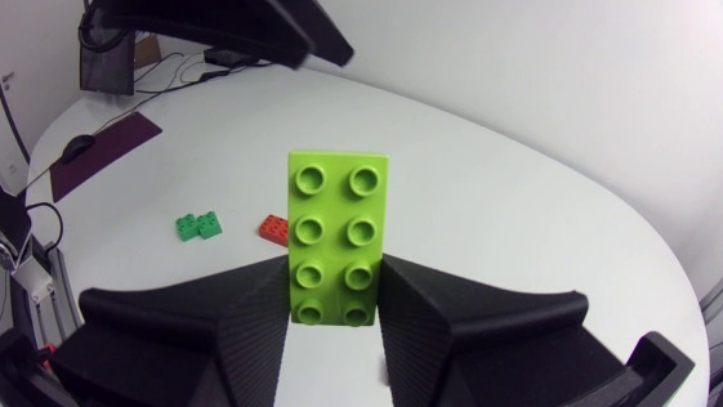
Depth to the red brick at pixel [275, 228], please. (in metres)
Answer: 0.39 m.
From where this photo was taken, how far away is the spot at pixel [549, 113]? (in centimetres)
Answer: 57 cm.
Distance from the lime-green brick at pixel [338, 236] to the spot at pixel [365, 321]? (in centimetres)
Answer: 3 cm.
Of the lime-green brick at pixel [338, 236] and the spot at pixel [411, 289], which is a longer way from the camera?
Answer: The lime-green brick at pixel [338, 236].
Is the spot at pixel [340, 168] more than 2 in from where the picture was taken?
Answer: Yes.
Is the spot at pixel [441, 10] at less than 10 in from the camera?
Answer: No.
